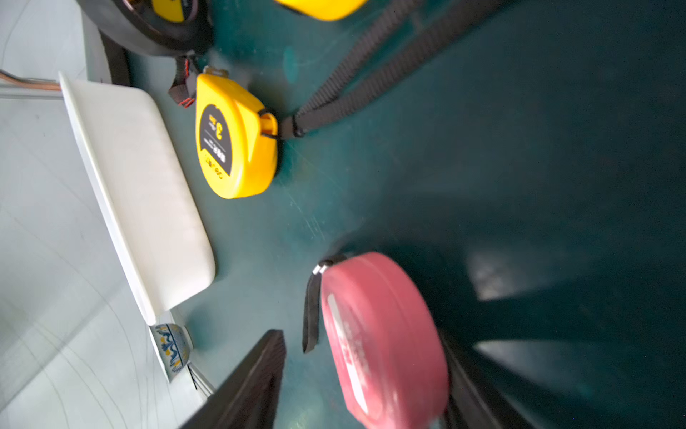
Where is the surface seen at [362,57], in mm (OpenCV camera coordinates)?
(5, -52, 88)

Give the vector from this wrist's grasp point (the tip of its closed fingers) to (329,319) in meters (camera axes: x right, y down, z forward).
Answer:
(-0.008, -0.010, 0.001)

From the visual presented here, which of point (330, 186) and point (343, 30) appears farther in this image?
point (330, 186)

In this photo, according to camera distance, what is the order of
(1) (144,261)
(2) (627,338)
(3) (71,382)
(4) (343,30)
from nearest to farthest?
(2) (627,338) → (4) (343,30) → (1) (144,261) → (3) (71,382)

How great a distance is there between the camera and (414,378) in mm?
69

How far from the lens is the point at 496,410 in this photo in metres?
0.061

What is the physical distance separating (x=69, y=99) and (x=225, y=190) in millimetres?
208

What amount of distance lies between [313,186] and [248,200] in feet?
0.254

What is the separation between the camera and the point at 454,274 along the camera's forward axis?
8.6 cm

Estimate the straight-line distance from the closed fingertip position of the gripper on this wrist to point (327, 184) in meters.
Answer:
0.068

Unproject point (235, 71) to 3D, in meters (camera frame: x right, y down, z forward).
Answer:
(-0.071, -0.082, 0.152)

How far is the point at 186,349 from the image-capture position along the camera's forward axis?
51.8cm

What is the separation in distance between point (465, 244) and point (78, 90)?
33.6 centimetres

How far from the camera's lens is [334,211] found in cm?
12.0

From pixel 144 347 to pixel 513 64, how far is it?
0.893m

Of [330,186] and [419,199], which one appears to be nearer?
[419,199]

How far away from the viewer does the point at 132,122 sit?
0.240 metres

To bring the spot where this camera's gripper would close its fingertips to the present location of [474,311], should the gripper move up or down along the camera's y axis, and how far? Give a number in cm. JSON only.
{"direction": "up", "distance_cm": 1.7}

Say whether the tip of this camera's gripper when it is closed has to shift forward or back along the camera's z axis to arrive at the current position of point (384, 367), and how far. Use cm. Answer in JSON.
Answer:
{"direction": "back", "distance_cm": 2.5}

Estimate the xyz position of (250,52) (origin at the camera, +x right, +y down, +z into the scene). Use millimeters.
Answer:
(-56, -84, 137)

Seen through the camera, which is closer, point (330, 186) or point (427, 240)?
point (427, 240)

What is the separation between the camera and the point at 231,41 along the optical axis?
0.147m

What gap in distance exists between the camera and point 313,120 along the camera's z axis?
0.111 meters

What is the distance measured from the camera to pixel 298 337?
17.6 cm

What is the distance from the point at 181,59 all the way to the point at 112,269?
692 mm

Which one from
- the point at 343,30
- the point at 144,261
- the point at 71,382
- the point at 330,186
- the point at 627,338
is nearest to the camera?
the point at 627,338

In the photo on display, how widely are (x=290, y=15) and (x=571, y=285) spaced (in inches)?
5.61
